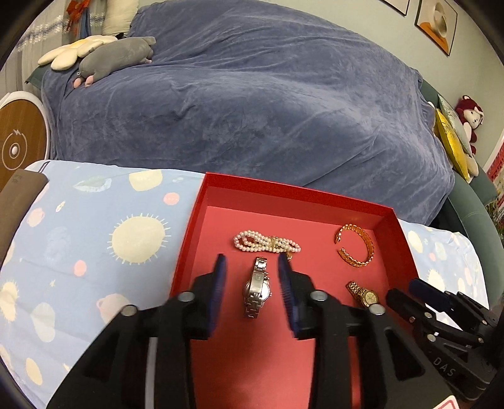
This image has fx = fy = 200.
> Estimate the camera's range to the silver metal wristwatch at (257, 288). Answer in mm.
The silver metal wristwatch at (257, 288) is at a depth of 160 millimeters.
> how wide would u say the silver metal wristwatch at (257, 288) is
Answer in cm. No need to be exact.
The span of the silver metal wristwatch at (257, 288) from edge to edge is 2 centimeters.
